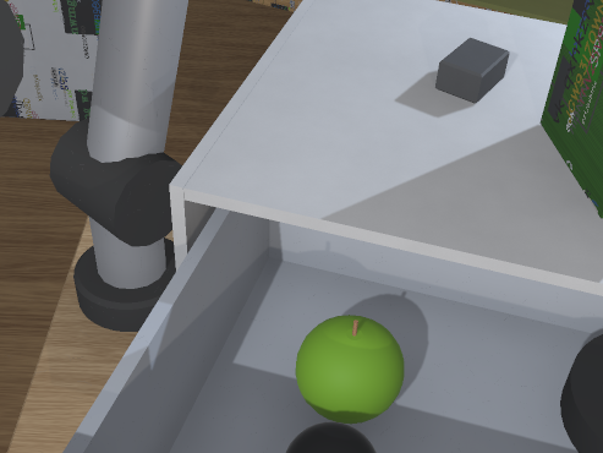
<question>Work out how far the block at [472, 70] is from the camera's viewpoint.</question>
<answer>~19.7 in</answer>
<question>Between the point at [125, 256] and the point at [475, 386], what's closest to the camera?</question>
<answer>The point at [475, 386]</answer>
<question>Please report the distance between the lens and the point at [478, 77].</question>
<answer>~19.6 in</answer>
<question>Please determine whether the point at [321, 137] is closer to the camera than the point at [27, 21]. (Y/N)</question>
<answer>Y</answer>
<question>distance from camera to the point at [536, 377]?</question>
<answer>~20.1 in</answer>
